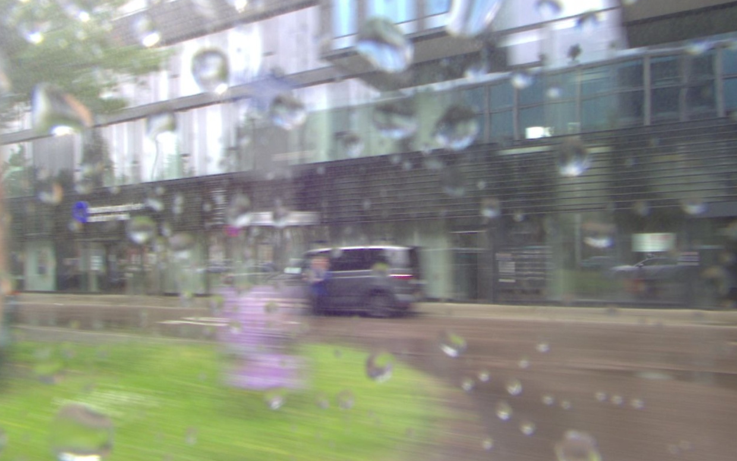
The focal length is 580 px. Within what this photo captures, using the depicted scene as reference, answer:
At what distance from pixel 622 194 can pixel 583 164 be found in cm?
318

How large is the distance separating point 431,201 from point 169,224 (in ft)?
41.5

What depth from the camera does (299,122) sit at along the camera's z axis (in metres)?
5.44

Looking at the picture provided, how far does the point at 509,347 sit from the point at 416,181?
437 inches

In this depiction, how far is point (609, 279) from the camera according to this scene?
17.8 m

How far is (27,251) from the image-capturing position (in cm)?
3075

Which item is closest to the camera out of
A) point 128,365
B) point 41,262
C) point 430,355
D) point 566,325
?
point 128,365

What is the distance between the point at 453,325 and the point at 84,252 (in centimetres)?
2729

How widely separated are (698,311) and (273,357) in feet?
49.0

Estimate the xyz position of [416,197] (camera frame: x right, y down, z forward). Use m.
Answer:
(1.71, -1.10, 20.94)

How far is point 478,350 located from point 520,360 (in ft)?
4.18

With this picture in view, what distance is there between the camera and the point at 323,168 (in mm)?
22153

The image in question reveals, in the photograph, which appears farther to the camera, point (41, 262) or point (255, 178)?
point (41, 262)

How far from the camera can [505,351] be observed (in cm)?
1034

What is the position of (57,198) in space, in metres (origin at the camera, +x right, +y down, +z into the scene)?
(-15.99, -1.60, 29.37)

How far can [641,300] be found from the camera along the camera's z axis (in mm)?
17213

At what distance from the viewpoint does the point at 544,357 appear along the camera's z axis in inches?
366

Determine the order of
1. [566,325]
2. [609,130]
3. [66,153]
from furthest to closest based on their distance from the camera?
[66,153] → [609,130] → [566,325]

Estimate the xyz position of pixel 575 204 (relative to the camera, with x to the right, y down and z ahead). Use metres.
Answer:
(6.12, -0.73, 17.77)

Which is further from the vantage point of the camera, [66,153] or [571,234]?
[66,153]

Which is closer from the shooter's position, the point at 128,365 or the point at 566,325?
the point at 128,365

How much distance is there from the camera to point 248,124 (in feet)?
17.2

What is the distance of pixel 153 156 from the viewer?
26761 mm
